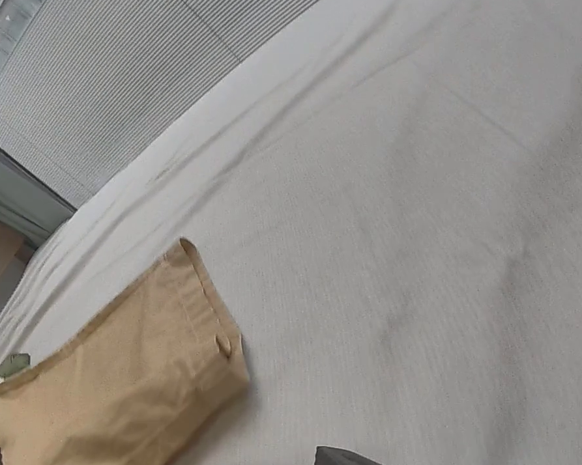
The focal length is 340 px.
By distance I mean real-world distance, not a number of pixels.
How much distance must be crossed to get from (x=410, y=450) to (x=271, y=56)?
0.77 metres

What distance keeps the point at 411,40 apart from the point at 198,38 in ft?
2.81

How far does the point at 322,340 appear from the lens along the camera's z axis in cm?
18.8

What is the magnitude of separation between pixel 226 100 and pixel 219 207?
0.42m

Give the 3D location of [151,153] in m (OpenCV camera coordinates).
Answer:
(-0.371, -0.230, 0.883)

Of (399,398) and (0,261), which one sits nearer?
(399,398)

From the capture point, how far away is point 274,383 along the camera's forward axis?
18.3 centimetres

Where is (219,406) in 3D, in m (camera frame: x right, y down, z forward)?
(-0.038, 0.105, 0.187)

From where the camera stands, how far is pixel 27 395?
0.29 meters

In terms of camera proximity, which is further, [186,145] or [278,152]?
[186,145]

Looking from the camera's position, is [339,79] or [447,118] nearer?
[447,118]

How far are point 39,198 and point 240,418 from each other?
1.34m

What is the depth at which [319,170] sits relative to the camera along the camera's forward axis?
0.31 m

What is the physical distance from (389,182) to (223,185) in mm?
219

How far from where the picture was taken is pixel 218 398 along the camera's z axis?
16.6 centimetres

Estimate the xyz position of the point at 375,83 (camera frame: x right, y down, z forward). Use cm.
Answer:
(9.3, -15.1, 35.5)

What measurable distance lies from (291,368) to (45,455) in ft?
0.62

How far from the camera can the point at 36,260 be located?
3.424 feet

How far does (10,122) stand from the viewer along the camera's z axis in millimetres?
987

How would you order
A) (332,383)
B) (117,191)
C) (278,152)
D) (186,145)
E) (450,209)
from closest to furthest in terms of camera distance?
(332,383) → (450,209) → (278,152) → (186,145) → (117,191)

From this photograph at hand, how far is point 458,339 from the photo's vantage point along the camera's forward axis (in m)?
0.15

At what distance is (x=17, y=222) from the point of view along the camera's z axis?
110.1cm

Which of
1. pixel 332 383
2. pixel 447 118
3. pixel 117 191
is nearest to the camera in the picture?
pixel 332 383
